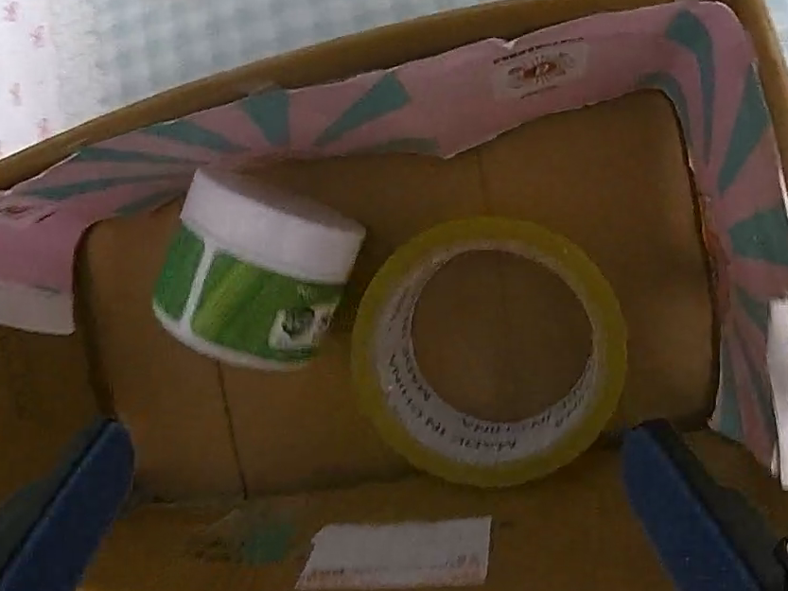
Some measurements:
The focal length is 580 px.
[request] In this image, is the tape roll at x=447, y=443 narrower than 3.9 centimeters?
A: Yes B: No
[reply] B
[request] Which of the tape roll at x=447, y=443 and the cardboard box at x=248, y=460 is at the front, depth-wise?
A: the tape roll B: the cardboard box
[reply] A
